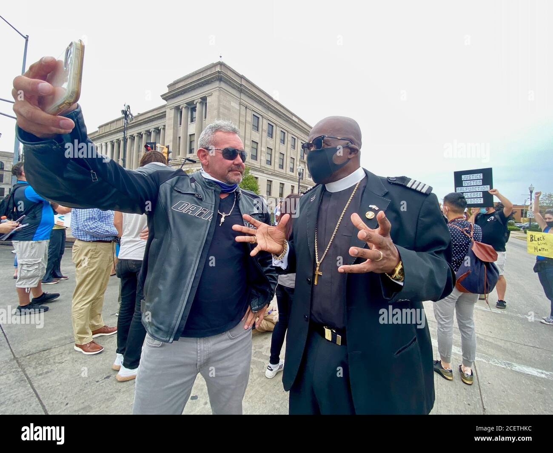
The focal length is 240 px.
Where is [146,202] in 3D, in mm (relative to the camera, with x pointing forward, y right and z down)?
(1632, -896, -164)

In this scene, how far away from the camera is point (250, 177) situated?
1042 inches

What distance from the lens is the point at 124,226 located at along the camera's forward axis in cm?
288

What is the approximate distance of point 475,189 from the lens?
4.97 meters

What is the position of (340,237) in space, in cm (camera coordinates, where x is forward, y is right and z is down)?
(155, 42, 7)

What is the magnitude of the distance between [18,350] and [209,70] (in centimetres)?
3341

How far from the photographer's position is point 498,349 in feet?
12.1

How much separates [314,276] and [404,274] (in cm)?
60

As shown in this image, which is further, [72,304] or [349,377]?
[72,304]

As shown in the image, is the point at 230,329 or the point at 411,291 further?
the point at 230,329

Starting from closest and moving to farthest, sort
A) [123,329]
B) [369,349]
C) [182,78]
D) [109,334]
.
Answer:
[369,349]
[123,329]
[109,334]
[182,78]

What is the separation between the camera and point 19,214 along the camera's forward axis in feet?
13.5

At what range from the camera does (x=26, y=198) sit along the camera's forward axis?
408 cm

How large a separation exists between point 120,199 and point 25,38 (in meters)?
15.8

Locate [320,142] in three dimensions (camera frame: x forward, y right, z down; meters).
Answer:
(1.68, 0.31, -0.60)

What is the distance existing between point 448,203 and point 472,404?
2.36 metres

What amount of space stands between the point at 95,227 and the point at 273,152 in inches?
1394

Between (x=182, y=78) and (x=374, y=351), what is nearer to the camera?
(x=374, y=351)

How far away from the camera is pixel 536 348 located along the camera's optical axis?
3775 mm

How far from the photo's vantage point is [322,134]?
1710mm

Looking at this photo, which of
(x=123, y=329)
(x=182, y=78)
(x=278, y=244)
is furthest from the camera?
(x=182, y=78)

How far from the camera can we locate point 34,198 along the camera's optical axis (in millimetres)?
4102

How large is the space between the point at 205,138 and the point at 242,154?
0.34 m
